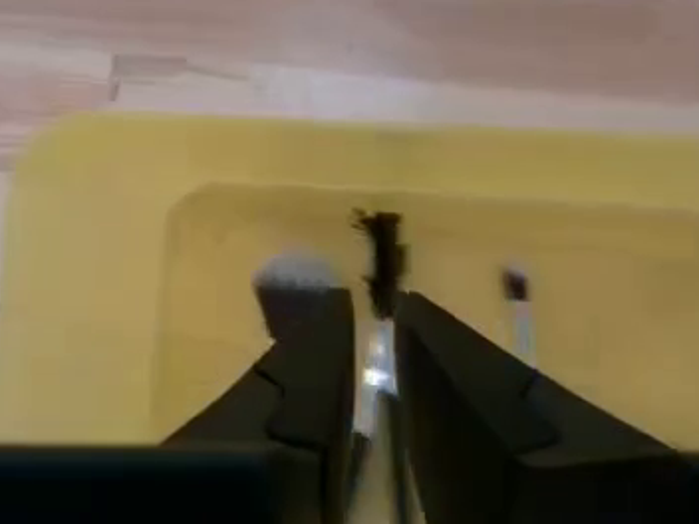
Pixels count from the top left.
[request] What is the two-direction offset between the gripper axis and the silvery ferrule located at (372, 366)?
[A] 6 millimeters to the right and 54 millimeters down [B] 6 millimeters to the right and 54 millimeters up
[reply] A
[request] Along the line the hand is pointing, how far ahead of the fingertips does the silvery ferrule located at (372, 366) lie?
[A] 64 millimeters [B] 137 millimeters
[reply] A
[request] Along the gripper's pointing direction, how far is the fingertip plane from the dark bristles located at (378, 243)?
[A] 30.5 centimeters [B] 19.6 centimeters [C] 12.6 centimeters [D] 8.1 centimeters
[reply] D
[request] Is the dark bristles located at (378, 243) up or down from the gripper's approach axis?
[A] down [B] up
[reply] A
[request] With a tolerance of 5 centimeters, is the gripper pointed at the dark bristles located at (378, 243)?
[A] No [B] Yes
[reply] B
